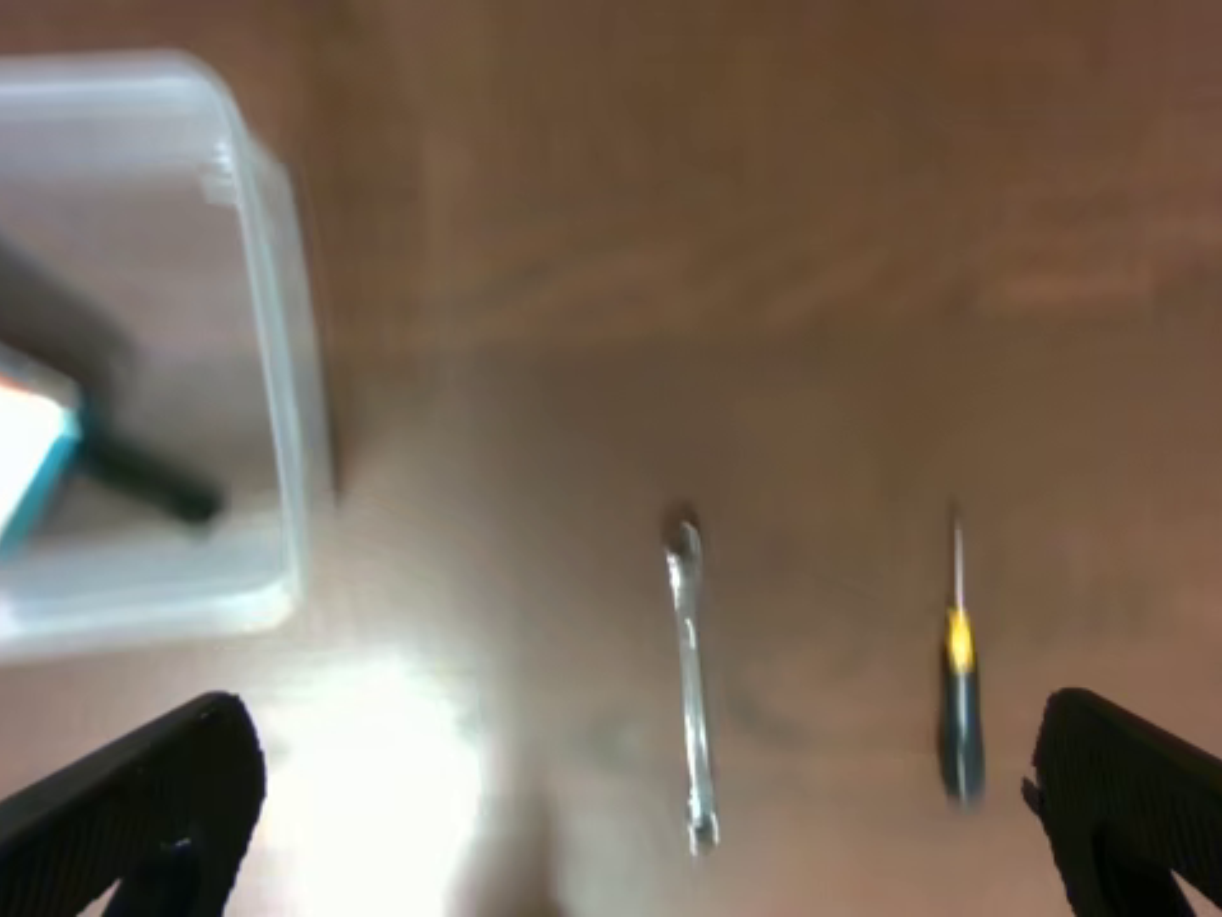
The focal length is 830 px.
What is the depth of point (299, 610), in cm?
38.9
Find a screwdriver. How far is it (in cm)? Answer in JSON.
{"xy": [958, 658], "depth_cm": 41.6}
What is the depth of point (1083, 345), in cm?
41.1
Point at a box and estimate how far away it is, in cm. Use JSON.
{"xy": [59, 199], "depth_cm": 35.3}
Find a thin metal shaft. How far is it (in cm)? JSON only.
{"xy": [686, 536], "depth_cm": 40.4}
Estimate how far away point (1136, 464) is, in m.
0.424
